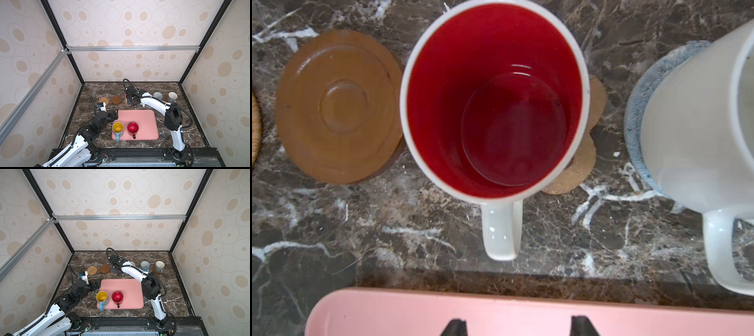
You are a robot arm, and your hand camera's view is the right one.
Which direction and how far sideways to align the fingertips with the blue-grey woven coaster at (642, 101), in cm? 8.8 right
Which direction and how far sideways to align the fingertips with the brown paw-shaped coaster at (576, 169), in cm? 4.2 right
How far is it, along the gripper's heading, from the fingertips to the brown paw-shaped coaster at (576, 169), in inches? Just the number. 4.5
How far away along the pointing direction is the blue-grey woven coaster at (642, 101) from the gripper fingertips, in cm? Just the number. 13.1
